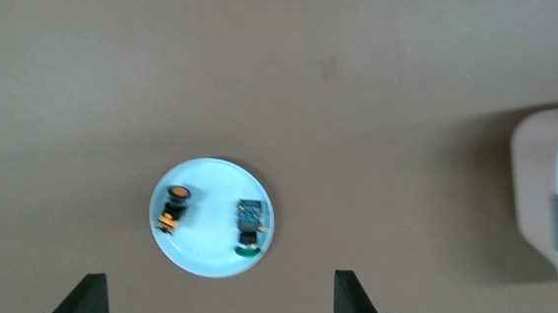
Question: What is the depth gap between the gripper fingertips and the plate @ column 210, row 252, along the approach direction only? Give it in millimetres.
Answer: 416 millimetres

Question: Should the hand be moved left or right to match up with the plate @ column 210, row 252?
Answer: Left

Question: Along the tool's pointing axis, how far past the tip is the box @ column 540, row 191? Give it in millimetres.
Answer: 272 millimetres

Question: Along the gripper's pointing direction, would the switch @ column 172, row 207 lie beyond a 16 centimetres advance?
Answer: Yes

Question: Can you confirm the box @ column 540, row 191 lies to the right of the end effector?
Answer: Yes

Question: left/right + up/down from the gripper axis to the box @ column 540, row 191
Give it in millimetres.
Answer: Right: 347 millimetres, down: 27 millimetres

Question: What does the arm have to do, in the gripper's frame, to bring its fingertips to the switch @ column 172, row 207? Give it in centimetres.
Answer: Left: 9.8 centimetres, down: 7.7 centimetres, forward: 38.2 centimetres

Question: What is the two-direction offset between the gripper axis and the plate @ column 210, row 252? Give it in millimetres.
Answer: Left: 48 millimetres, down: 157 millimetres

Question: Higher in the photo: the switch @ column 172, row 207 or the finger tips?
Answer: The switch @ column 172, row 207

